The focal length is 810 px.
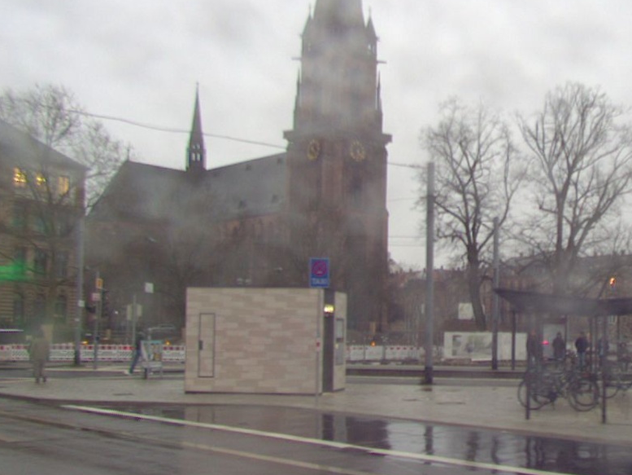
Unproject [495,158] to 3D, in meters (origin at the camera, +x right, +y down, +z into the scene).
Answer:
(15.15, -6.58, 67.92)

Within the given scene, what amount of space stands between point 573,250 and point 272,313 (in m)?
45.5

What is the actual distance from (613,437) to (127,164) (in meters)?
62.6

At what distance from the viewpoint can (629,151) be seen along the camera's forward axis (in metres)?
59.8

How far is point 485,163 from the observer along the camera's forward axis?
67.2 m

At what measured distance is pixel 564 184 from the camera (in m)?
61.7

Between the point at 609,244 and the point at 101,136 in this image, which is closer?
the point at 609,244

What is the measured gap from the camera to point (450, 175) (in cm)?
6579

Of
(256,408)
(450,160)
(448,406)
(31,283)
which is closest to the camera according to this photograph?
(448,406)

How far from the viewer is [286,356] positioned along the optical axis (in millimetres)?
21801

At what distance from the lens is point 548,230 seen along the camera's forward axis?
2281 inches

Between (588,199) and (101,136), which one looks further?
(101,136)

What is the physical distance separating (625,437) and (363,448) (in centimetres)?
428

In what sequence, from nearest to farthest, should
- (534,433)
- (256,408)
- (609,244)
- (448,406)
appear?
1. (534,433)
2. (448,406)
3. (256,408)
4. (609,244)

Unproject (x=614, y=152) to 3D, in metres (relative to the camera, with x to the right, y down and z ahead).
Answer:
(22.39, -6.38, 59.04)

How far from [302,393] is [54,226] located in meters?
48.2

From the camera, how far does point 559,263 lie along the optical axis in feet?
200

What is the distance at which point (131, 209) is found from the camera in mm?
67908

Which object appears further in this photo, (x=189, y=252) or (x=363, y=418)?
(x=189, y=252)

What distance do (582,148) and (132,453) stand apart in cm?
5308

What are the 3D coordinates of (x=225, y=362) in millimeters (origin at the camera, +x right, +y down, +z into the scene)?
(-2320, 3254, 22253)

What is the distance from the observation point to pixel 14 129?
67091 mm

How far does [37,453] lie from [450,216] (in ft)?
179
